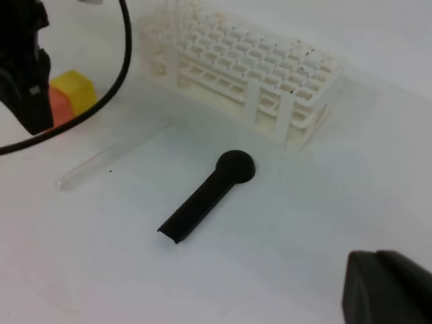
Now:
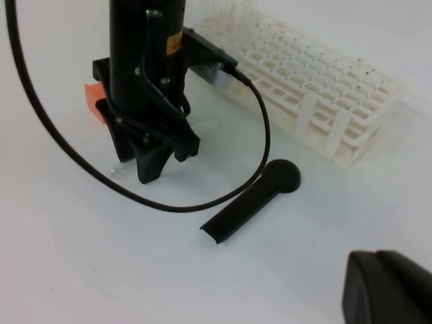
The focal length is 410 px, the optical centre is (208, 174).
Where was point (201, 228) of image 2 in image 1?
[159, 230]
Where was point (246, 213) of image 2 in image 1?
[203, 209]
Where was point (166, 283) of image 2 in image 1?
[128, 292]
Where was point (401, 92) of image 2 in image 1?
[342, 69]
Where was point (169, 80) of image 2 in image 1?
moved
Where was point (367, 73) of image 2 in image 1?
[307, 53]
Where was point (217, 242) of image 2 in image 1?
[176, 242]
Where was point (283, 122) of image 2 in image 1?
[232, 112]
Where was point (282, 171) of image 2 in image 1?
[236, 161]
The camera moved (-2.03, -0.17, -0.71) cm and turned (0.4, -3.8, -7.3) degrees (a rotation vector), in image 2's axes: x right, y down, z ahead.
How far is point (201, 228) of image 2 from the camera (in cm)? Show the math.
Match in image 1: (159, 230)
Lens distortion: small
Corrected for the turn = (159, 230) rotated by (-0.4, 3.8, 7.3) degrees = (179, 228)
Parallax in x = 179 − 201 = -22 px
Pixels from centre = 179 − 208 = -29 px
Depth = (focal length × move right − pixels from centre × move ahead) / parallax = (410 × (-2.03) − (-29) × (-0.71)) / (-22) = (-832.3 − 20.59) / (-22) = -852.89 / (-22) = 38.8 cm
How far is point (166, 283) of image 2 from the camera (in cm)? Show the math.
Match in image 1: (128, 292)
Lens distortion: small
Corrected for the turn = (128, 292) rotated by (-0.4, 3.8, 7.3) degrees = (141, 284)
Parallax in x = 141 − 166 = -25 px
Pixels from centre = 141 − 208 = -67 px
Depth = (focal length × move right − pixels from centre × move ahead) / parallax = (410 × (-2.03) − (-67) × (-0.71)) / (-25) = (-832.3 − 47.57) / (-25) = -879.87 / (-25) = 35.2 cm
